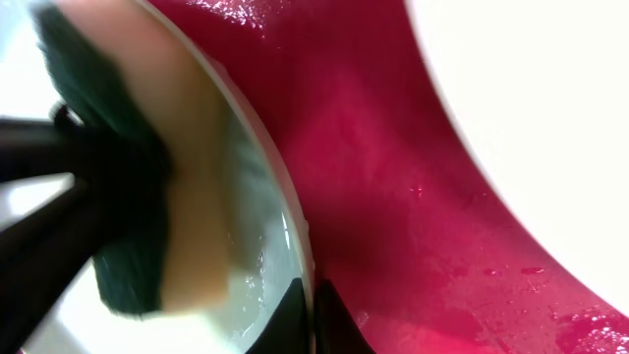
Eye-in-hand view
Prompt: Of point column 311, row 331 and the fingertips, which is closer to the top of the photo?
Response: The fingertips.

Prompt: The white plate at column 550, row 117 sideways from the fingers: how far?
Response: Right by 5.0 centimeters.

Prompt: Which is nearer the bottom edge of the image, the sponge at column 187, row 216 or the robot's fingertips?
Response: The robot's fingertips.

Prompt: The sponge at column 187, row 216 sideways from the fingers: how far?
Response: Left by 3.9 centimeters.

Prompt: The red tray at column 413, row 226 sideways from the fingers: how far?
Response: Right by 2.7 centimeters.

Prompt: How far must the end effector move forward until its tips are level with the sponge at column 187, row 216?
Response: Approximately 1.3 centimeters.

